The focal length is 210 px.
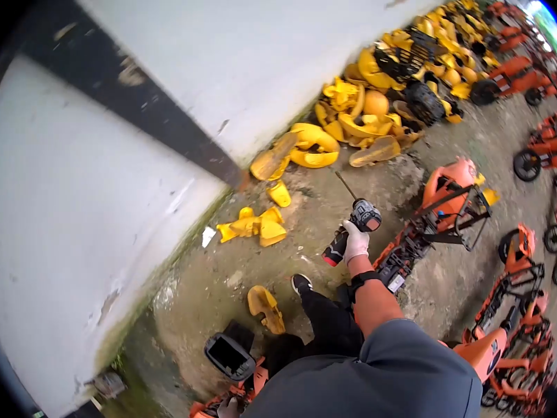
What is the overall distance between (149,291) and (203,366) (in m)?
0.695

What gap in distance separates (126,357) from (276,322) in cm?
166.2

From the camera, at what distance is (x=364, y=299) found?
394 mm

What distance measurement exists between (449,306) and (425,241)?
768 millimetres

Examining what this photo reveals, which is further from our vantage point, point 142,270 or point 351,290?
point 142,270

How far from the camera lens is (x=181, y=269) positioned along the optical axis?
135.4 cm

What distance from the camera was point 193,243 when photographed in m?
1.319

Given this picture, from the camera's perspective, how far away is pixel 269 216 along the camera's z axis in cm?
130.4

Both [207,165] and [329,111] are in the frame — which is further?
[329,111]

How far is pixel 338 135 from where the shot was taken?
1.225 metres

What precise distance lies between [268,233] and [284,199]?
0.240 metres

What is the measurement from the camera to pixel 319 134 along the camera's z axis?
1239 millimetres

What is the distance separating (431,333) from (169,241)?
1901 mm

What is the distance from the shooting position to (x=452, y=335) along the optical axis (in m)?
1.040

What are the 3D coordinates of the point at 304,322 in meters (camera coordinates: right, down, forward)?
(0.158, 0.713, 1.201)

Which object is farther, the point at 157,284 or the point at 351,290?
the point at 157,284

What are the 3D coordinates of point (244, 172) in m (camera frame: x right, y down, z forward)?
(-0.206, -0.214, 1.253)

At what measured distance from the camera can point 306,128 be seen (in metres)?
1.238

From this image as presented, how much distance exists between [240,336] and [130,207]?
93.9 cm

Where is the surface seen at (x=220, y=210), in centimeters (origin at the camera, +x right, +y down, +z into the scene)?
(-37.5, 0.8, 135.7)

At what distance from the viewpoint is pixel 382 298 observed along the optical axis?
1.134 feet

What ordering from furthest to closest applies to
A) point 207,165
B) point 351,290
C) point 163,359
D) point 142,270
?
point 163,359 > point 142,270 > point 207,165 > point 351,290

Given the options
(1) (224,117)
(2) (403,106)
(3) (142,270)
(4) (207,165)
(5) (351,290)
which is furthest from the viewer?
(2) (403,106)
